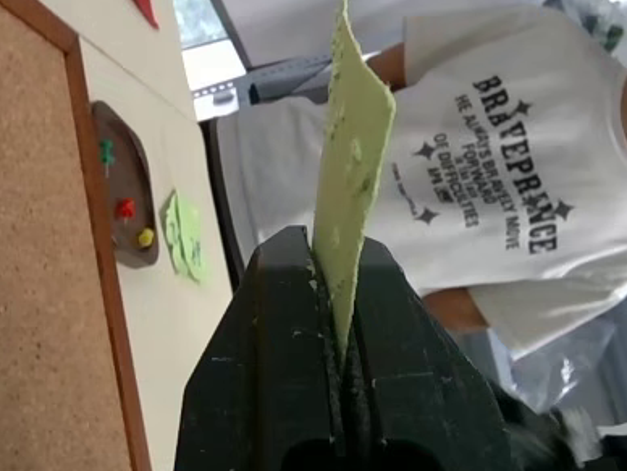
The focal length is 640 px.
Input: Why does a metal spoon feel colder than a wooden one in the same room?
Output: Metal conducts heat away from your hand faster than wood does.
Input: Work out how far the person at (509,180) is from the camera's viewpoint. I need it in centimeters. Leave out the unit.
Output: 94.3
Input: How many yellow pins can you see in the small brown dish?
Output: Just one.
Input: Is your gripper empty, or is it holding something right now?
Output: Holding a yellow-green strip.
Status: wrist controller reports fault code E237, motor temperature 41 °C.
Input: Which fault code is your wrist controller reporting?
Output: The wrist controller is reporting fault code E237.
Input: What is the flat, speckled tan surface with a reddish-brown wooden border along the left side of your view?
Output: It looks like a framed cork board.
